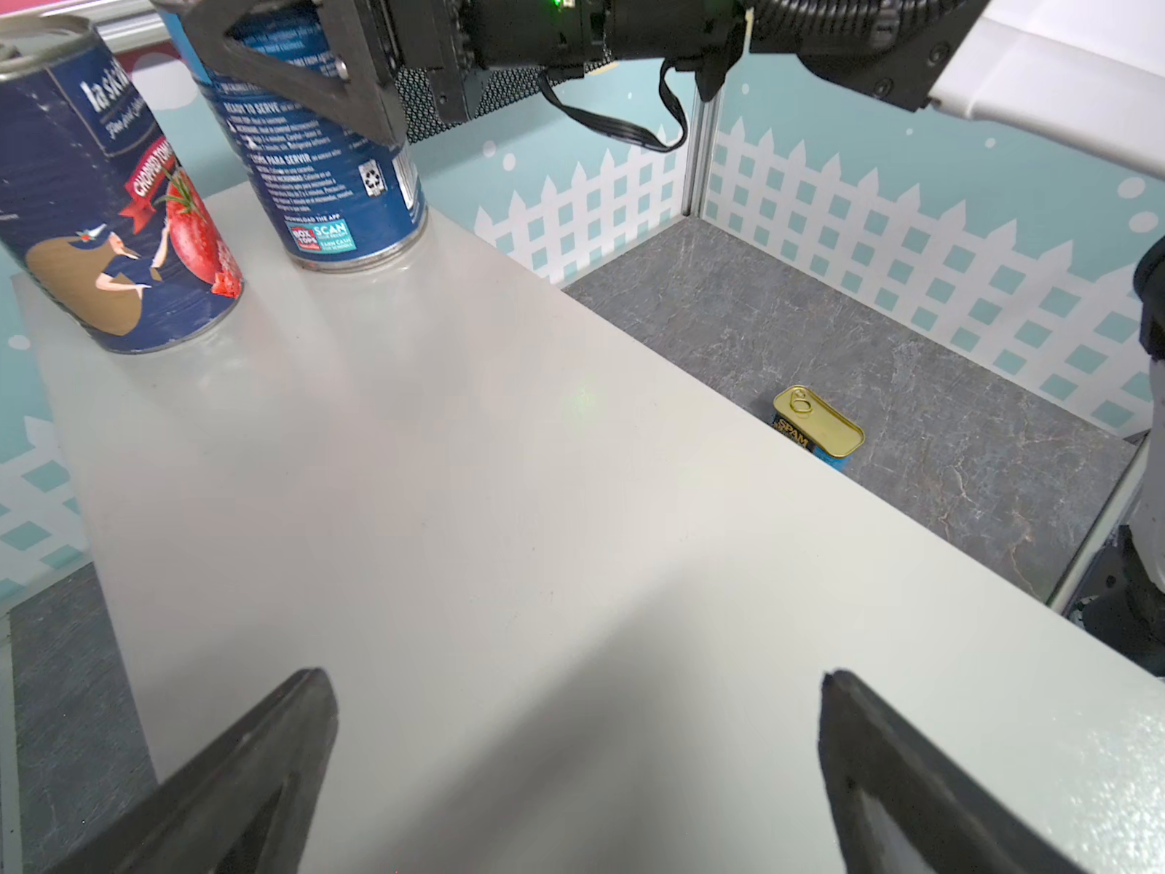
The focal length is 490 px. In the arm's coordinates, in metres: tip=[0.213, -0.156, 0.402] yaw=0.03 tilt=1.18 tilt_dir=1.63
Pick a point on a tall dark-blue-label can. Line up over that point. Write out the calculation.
Tall dark-blue-label can: at (10, 101)
Going straight down, the gripper lands at: (578, 749)
Gap right in the picture ≈ -0.183 m
Gap up in the picture ≈ 0.162 m
Picture right, in the arm's axes = (cos(yaw), sin(yaw)) = (cos(0.03), sin(0.03)) = (1.000, 0.030)
Picture up, in the arm's axes = (-sin(yaw), cos(yaw)) = (-0.030, 1.000)
Move = gap right * picture right + gap up * picture up = -0.183 * (1.000, 0.030) + 0.162 * (-0.030, 1.000) = (-0.188, 0.157) m
Goal = tip + move = (0.213, -0.156) + (-0.188, 0.157) = (0.025, 0.001) m
Length of the move = sqrt((-0.188)^2 + 0.157^2) = 0.245 m
Lined up to begin with (within 0.02 m)? 0.245 >= 0.02, so no
